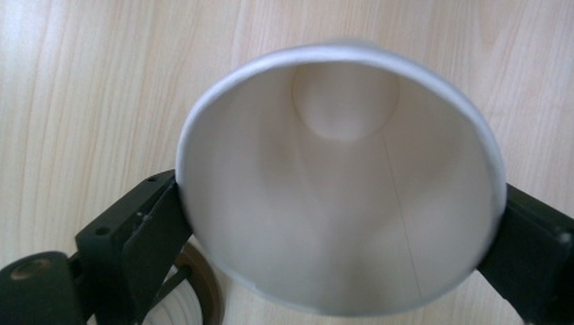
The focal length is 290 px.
[request] Find the depth of the surface at [344, 39].
A) 0.371 m
B) 0.049 m
C) 0.096 m
D) 0.189 m
[reply] D)
[request] Find the depth of the surface at [113, 155].
A) 0.206 m
B) 0.342 m
C) 0.567 m
[reply] A)
[request] Find the depth of the surface at [237, 259].
A) 0.090 m
B) 0.042 m
[reply] A)
[request] Find the depth of the surface at [148, 289].
A) 0.044 m
B) 0.069 m
[reply] B)
[request] Find the depth of the surface at [328, 271].
A) 0.153 m
B) 0.094 m
[reply] B)
